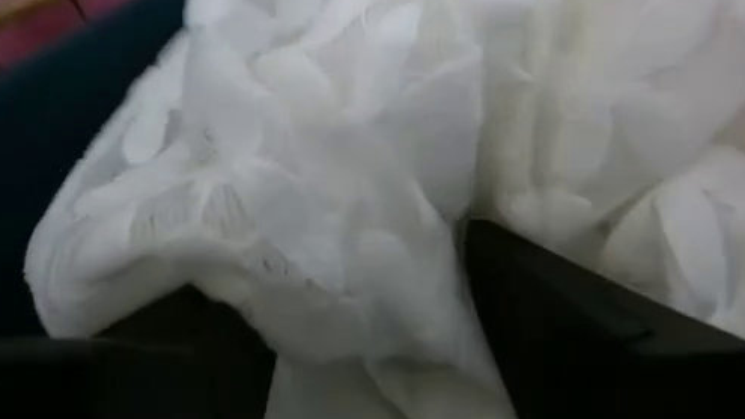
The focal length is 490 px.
Q: Which vertical way does the arm shift, in its camera's picture, to aim straight at the white cloth at 447,64? Answer in a sentence.
A: To face the white cloth at 447,64 head-on, the arm should shift in its camera frame up.
